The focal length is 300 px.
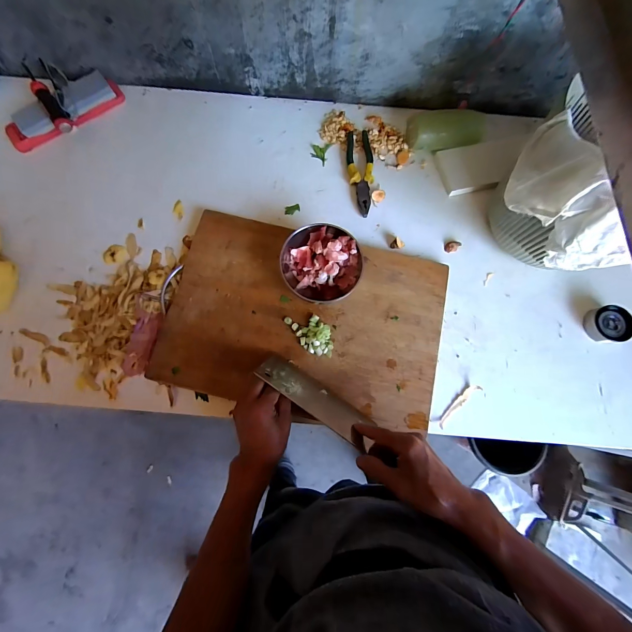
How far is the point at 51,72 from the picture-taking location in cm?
62.2

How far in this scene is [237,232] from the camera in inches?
22.81

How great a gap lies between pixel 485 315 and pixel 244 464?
19.56 inches

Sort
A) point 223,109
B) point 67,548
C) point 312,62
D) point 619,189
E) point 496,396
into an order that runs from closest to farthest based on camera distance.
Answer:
point 619,189 < point 496,396 < point 312,62 < point 223,109 < point 67,548

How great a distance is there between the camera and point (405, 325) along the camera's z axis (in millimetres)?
550

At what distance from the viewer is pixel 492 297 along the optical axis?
589 millimetres

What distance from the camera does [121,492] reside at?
4.106 ft

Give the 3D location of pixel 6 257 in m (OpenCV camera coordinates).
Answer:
(-0.581, -0.109, 0.572)

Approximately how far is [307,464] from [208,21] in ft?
4.397

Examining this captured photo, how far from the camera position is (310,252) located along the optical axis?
52.5 cm

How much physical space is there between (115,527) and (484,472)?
1523 millimetres

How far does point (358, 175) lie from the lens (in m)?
0.619

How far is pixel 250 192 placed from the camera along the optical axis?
640 millimetres

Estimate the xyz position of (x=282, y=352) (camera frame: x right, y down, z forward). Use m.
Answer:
(-0.059, 0.065, 0.537)

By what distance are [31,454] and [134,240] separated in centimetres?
132.3

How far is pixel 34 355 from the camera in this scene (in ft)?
1.803

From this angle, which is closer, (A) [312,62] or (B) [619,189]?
(B) [619,189]

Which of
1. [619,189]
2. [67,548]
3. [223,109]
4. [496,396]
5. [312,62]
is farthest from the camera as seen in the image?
[67,548]

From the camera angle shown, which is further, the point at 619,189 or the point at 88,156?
the point at 88,156

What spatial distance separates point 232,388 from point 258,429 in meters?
0.125

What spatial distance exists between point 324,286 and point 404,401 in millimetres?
242

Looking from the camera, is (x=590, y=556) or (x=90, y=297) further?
(x=590, y=556)

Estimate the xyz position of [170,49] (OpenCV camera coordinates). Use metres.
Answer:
(-0.292, -0.534, 0.611)
